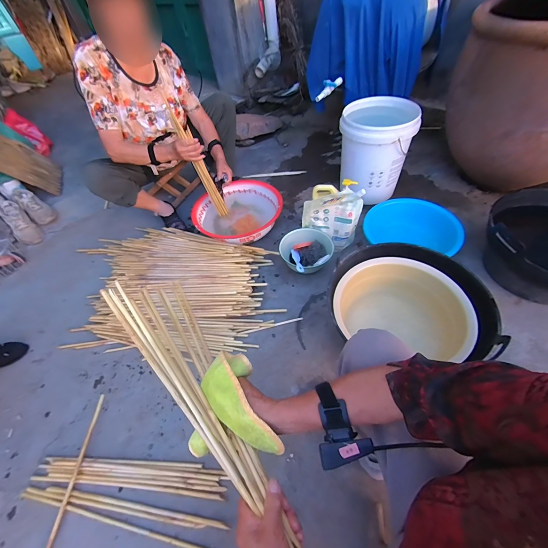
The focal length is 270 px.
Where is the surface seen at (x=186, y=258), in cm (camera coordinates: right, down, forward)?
(-34.2, -6.1, 104.7)

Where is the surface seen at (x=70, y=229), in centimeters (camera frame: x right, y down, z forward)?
(-97.6, -21.3, 128.4)

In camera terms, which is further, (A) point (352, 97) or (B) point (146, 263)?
(A) point (352, 97)

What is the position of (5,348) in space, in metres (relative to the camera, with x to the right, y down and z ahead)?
(-0.880, 0.245, 0.878)

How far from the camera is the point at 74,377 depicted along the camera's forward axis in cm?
85.7

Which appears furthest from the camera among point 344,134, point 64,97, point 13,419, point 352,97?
point 64,97

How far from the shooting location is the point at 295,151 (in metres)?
1.493

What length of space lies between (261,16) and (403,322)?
186.4 centimetres

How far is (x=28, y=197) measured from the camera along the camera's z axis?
4.067 ft

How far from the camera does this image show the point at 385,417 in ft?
1.105

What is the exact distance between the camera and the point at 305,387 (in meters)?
0.778

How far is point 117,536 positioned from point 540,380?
33.68 inches

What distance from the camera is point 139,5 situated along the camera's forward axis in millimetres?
751

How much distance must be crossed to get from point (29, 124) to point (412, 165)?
6.857 feet

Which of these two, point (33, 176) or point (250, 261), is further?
point (33, 176)

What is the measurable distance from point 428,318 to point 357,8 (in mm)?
1178

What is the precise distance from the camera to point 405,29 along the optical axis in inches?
40.65

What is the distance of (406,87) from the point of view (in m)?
1.164

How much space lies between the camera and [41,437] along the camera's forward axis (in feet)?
2.483

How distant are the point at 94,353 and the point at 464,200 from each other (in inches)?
59.70

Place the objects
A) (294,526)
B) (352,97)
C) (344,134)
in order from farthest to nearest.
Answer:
(352,97)
(344,134)
(294,526)

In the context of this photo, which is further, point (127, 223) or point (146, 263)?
point (127, 223)

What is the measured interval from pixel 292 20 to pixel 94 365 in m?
2.077
